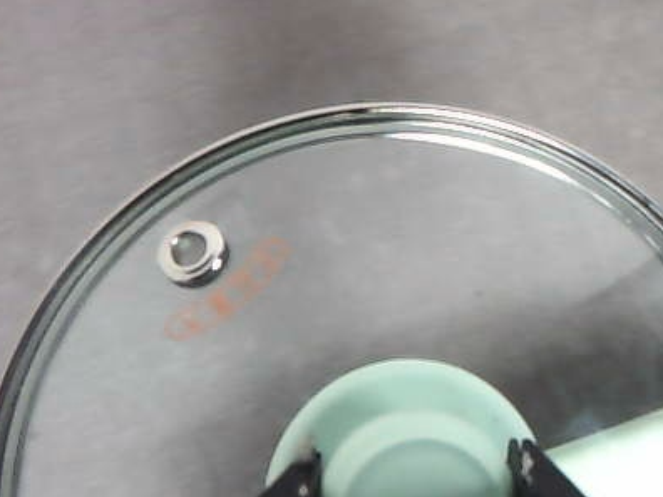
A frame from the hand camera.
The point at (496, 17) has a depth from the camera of 0.437 m.
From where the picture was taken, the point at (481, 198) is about 0.407 m away.
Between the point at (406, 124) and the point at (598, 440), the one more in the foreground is the point at (406, 124).
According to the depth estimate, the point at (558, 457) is 0.286 m from the camera.
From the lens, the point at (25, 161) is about 0.426 m away.
